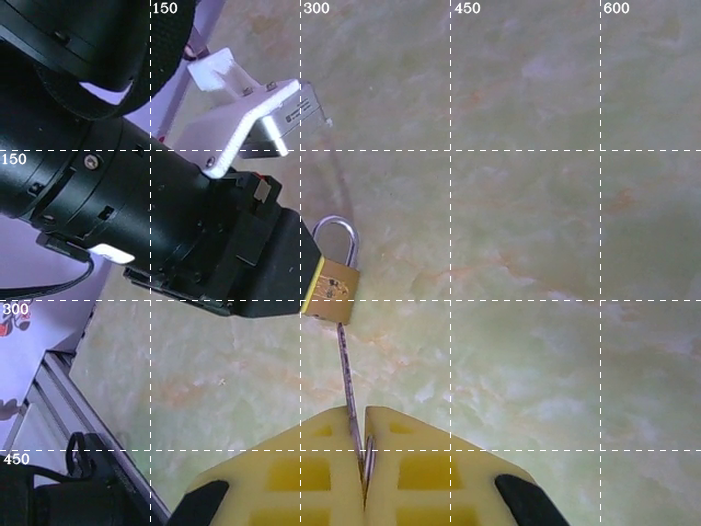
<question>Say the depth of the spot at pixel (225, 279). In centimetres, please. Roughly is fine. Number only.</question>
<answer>18</answer>
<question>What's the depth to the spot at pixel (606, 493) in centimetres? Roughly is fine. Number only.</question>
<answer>19</answer>
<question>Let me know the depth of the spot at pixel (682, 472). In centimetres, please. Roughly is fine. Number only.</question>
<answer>17</answer>
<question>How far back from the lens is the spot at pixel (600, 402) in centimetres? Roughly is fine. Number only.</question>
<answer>20</answer>
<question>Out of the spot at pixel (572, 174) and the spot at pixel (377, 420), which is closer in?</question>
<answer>spot at pixel (377, 420)</answer>
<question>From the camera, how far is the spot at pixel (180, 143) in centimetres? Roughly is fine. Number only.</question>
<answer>23</answer>
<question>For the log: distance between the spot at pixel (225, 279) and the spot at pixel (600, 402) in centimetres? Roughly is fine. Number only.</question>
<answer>18</answer>
